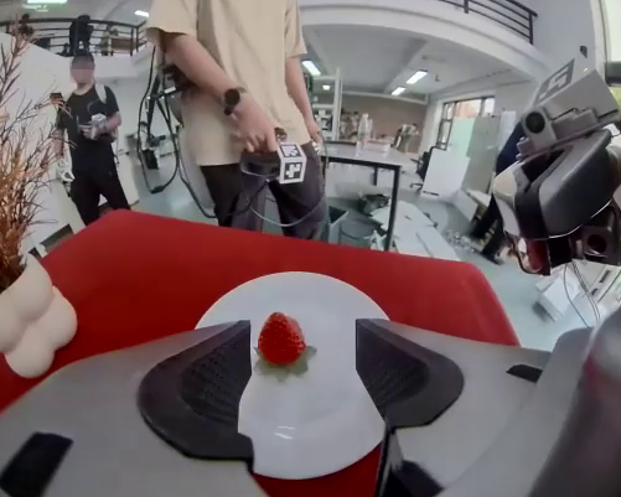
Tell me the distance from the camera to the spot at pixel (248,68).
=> 0.357 metres.
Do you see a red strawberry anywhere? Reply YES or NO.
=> YES.
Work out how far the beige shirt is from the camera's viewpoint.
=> 0.340 metres.
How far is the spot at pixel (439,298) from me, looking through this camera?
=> 0.176 metres.
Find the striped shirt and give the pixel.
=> Not in the image.
